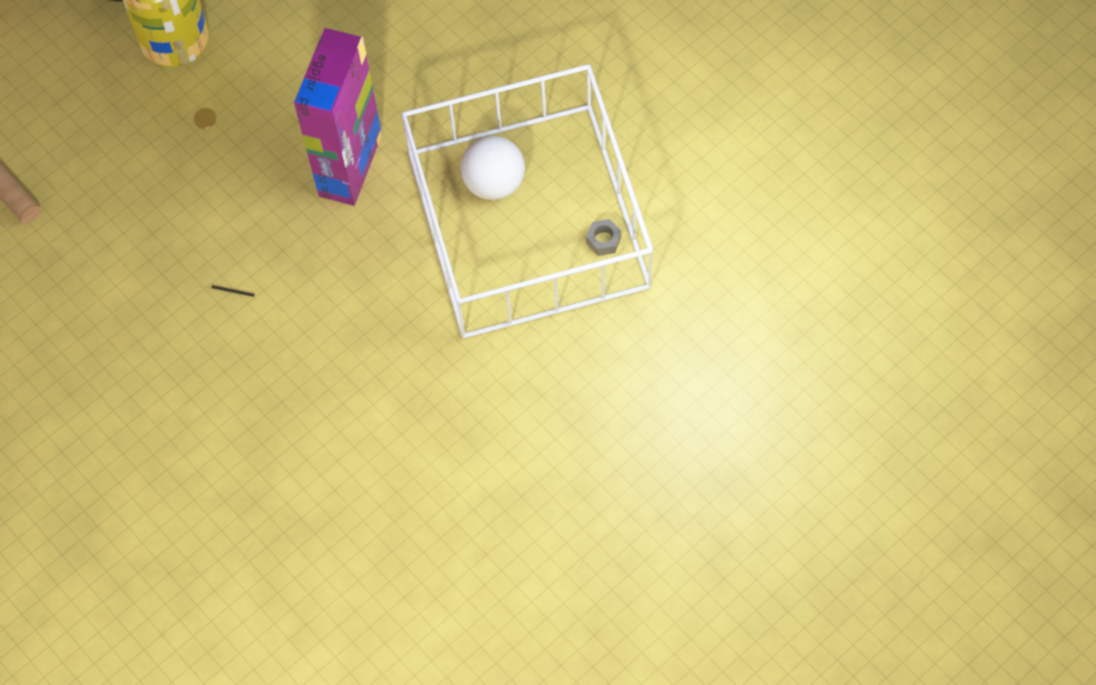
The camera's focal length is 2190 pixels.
For my lab report, what is the width of the ball? [cm]

about 7 cm

Could you estimate how far the nut is from the camera? [cm]

about 227 cm

For this image, determine the depth of the box. [cm]

about 215 cm

